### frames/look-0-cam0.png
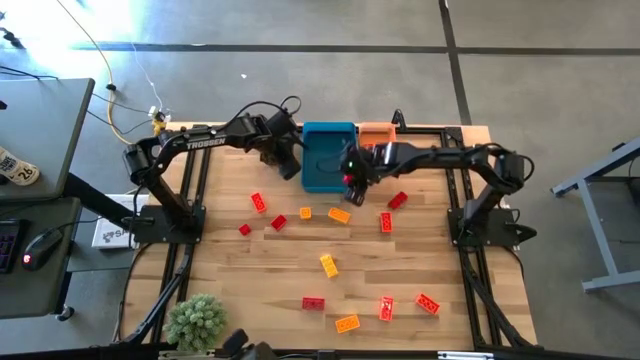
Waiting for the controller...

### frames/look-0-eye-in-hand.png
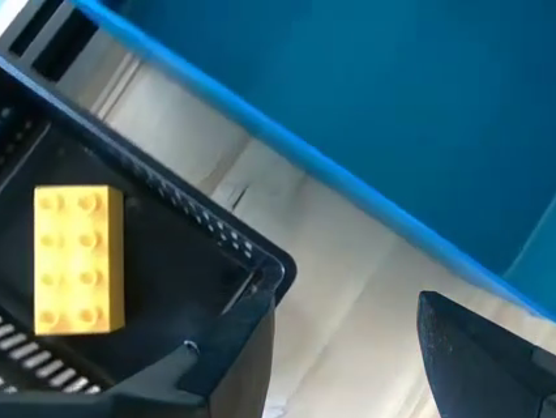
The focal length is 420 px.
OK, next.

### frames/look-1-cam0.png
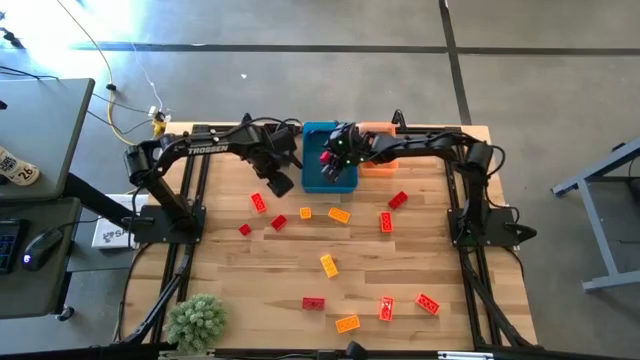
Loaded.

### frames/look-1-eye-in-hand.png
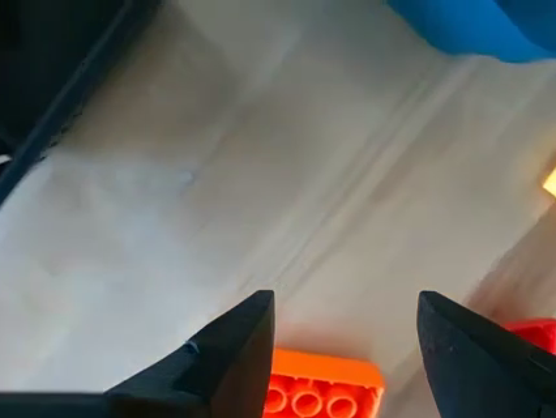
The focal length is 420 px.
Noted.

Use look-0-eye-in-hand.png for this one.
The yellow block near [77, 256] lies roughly 5.3 inches from the fingertips.
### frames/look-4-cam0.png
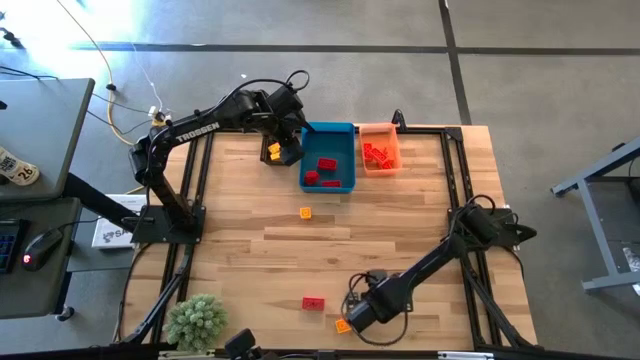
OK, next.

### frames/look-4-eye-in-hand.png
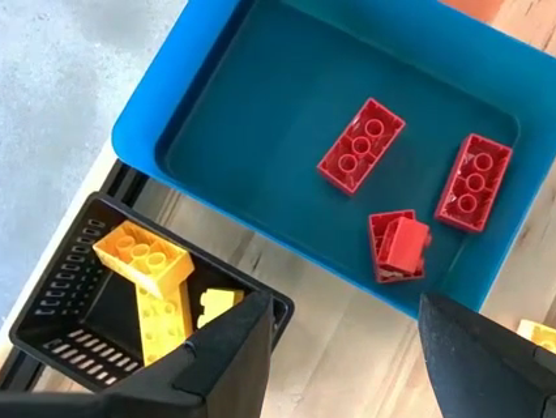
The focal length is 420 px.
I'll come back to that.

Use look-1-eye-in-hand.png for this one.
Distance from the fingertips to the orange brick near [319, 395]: 3.8 inches.
